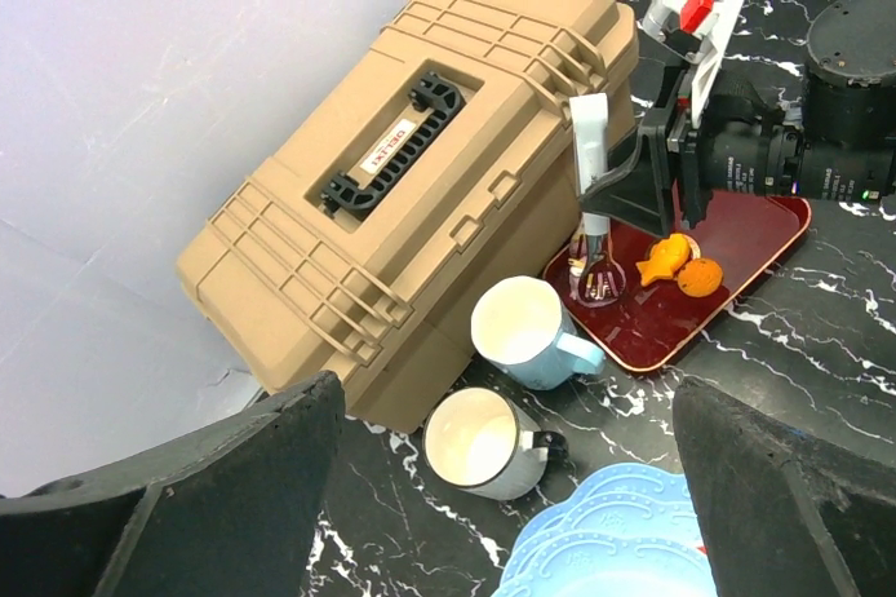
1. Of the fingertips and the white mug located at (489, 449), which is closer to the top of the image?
the fingertips
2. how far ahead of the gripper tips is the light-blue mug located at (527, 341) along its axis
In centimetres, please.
20
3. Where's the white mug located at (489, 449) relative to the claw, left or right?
left
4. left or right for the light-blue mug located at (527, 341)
right
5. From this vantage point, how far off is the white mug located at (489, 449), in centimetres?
46
